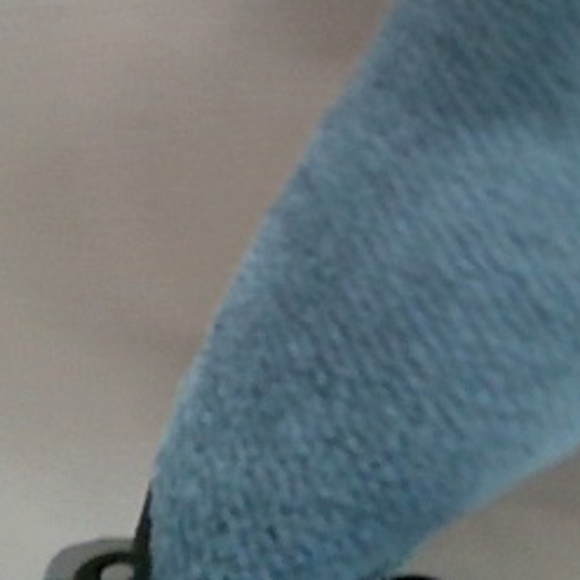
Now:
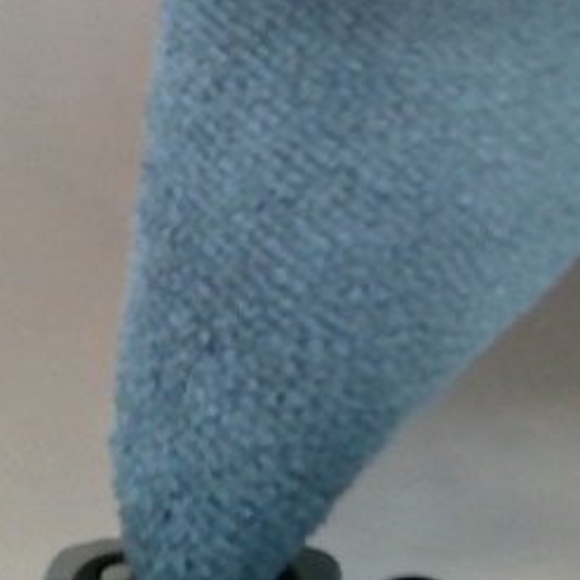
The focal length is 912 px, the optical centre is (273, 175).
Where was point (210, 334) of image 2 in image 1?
moved
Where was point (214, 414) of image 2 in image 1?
moved
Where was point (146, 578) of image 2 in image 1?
on the gripper
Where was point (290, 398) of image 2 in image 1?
moved
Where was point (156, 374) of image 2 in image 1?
moved
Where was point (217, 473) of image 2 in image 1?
moved
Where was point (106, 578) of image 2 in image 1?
on the gripper
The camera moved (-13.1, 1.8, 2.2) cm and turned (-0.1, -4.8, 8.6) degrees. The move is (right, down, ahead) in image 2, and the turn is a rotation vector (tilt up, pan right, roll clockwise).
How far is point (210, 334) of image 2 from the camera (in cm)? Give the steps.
Same point in image 1: it moved, so can't triangulate
Depth by eye ≈ 13.4 cm
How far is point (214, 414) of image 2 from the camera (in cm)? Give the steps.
Same point in image 1: it moved, so can't triangulate
Depth by eye ≈ 12.6 cm
